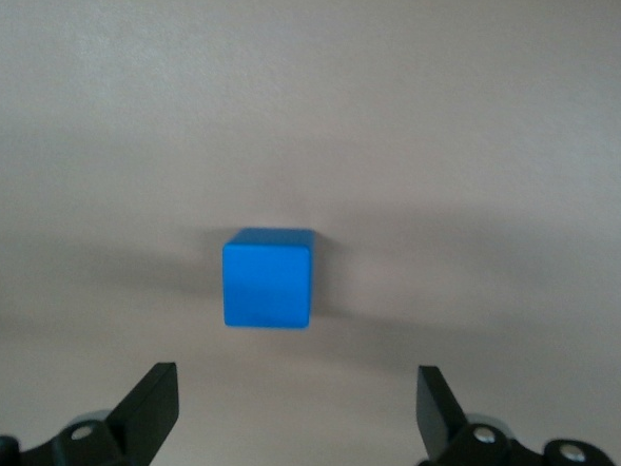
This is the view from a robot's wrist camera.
The fingertips would draw level with the blue block at <266, 261> after a forward move of 62 millimeters.
The horizontal offset in the image from the tool tip to the blue block at <266, 261> is 22 millimeters to the left.
According to the wrist camera, the blue block at <266, 261> sits relative to the claw's center line at 34 millimeters up.
